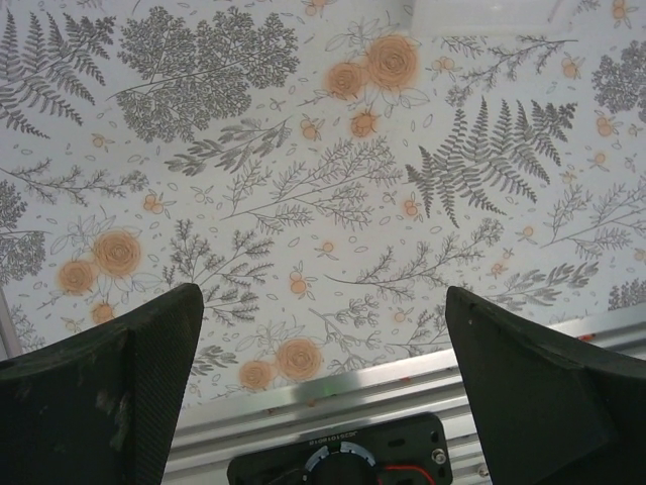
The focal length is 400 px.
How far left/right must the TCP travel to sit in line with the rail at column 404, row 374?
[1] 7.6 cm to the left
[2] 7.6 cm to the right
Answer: 2
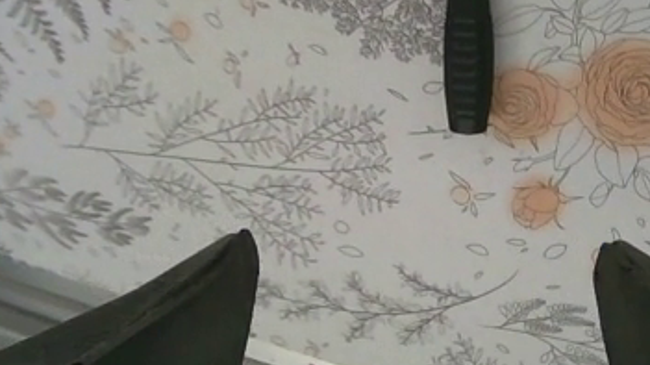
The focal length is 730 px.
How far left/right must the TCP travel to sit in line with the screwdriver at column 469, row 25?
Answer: 1.4 cm to the right
